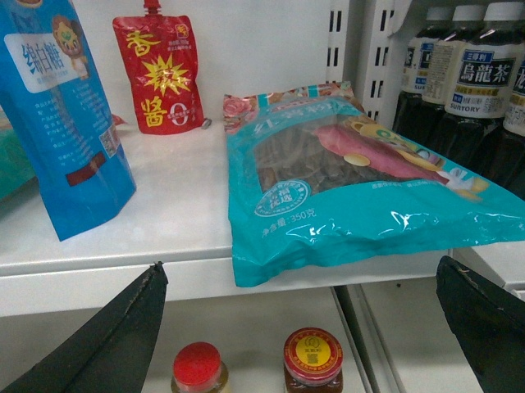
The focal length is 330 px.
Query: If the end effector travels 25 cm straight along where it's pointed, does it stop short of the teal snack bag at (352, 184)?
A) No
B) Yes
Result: A
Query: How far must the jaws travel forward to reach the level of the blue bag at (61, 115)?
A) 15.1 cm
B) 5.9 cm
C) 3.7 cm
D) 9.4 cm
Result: A
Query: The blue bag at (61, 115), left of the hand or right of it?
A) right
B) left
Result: B
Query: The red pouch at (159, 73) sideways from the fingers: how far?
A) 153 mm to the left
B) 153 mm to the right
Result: A
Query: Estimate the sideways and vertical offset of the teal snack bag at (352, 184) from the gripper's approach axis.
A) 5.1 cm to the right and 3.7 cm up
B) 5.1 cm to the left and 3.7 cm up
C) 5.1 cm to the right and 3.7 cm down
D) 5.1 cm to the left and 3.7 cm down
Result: C
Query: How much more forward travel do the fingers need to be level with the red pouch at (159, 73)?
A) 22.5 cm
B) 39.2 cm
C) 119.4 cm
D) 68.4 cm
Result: B
